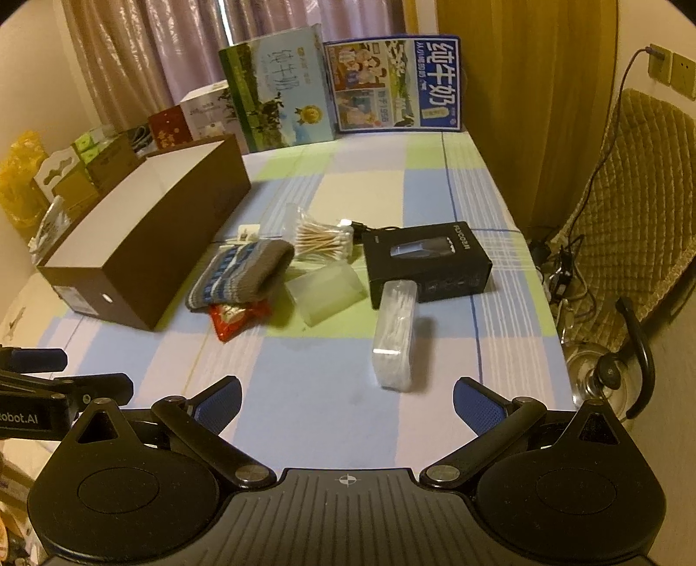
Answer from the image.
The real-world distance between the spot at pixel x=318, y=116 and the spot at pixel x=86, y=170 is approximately 103.1 cm.
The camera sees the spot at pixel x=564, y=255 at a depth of 65.0 cm.
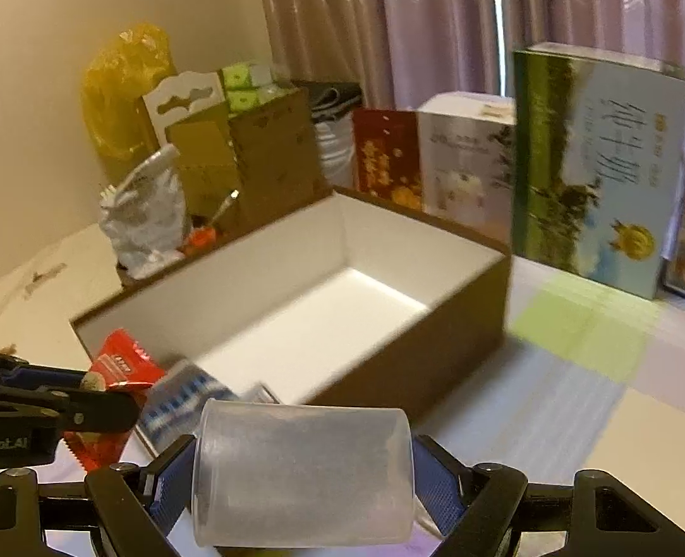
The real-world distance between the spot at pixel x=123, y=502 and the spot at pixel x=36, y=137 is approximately 173.0 cm.
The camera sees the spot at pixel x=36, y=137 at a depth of 135.7 cm.
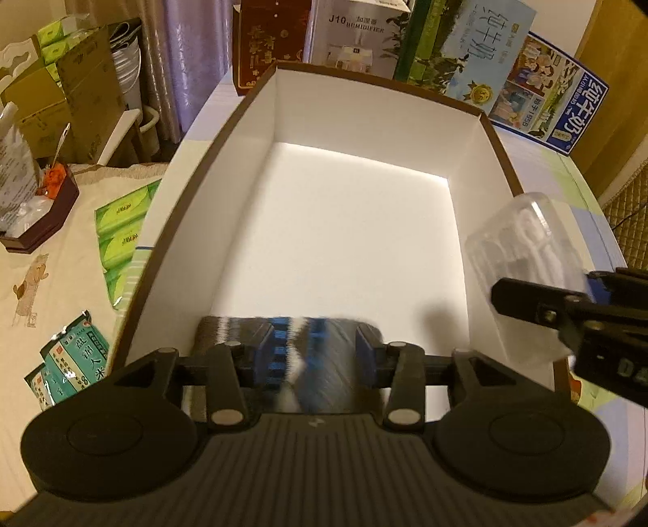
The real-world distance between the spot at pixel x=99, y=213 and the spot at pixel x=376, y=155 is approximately 53.8 cm.
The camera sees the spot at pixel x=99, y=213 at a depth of 49.6 cm.
